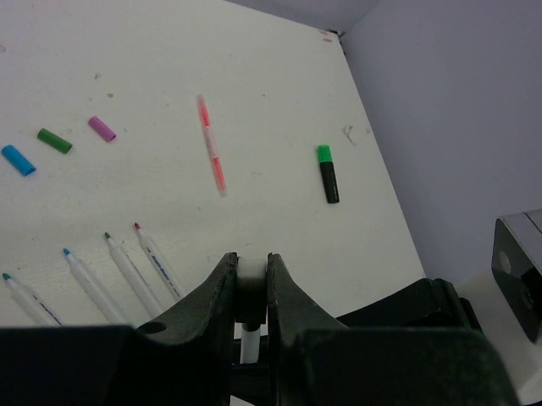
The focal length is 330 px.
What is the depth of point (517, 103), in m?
0.57
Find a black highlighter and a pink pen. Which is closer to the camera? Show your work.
Black highlighter: pixel (328, 173), depth ≈ 57.6 cm
Pink pen: pixel (212, 146), depth ≈ 45.8 cm
Comparison: 45.8 < 57.6
Answer: pink pen
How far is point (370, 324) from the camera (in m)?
0.17
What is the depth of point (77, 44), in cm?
39.4
